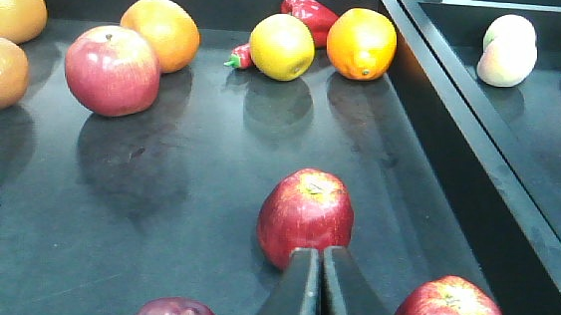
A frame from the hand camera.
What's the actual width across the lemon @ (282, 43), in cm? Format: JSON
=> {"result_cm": 8.4}
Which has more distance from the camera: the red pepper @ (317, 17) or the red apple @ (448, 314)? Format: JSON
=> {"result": "red pepper"}
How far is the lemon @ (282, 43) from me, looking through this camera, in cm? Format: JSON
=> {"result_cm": 61.5}
